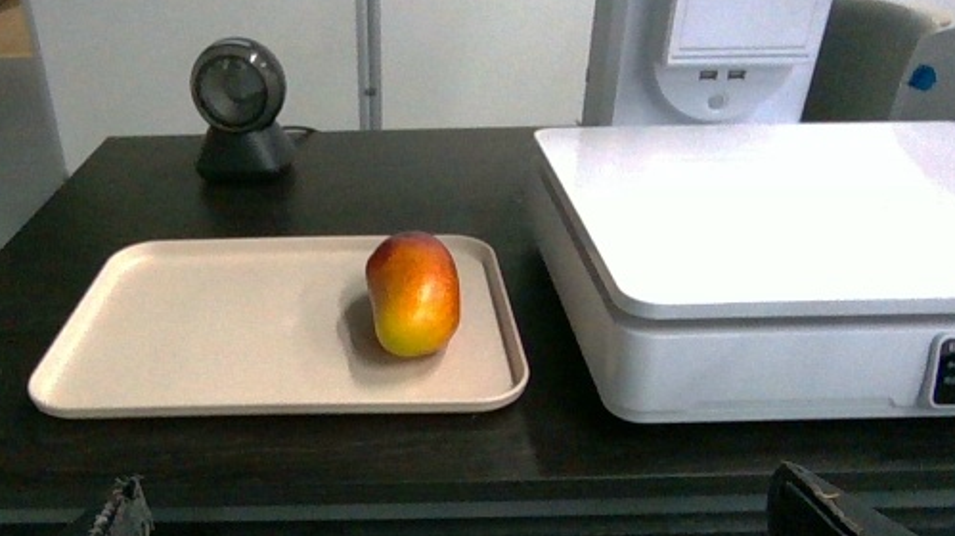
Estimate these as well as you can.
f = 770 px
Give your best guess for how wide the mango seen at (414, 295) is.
My estimate is 5.8 cm.
